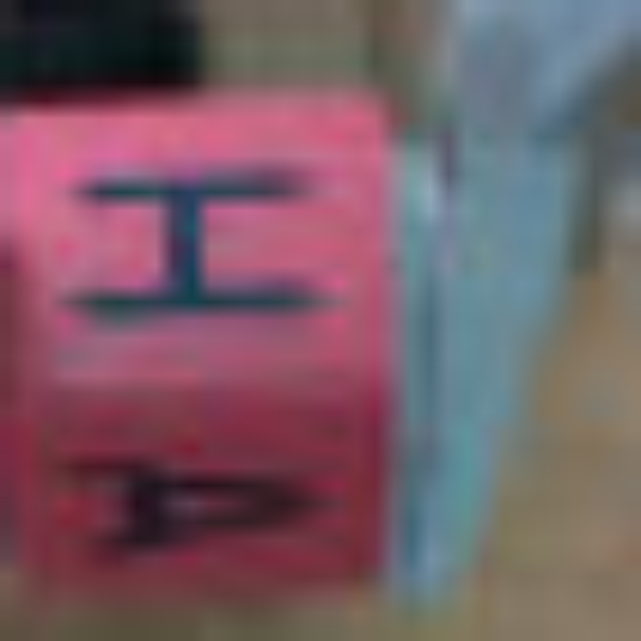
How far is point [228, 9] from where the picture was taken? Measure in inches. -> The depth is 16.8 in.
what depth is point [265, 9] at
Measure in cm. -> Close to 43.0 cm.
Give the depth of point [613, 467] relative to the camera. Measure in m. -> The depth is 0.459 m.
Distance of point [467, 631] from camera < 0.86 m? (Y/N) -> Y
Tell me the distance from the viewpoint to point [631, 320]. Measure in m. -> It's 0.490 m away.
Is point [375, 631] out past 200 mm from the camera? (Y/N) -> Y
